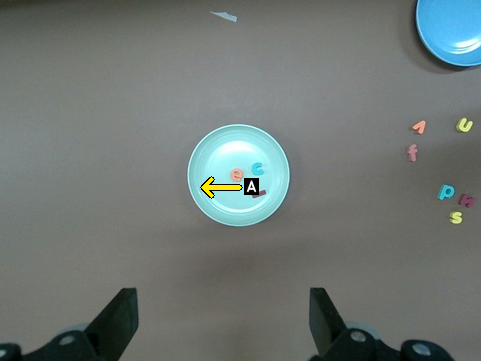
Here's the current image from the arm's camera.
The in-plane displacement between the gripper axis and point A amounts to 0.07 m left and 0.02 m up.
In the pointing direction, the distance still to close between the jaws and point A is 0.42 m.
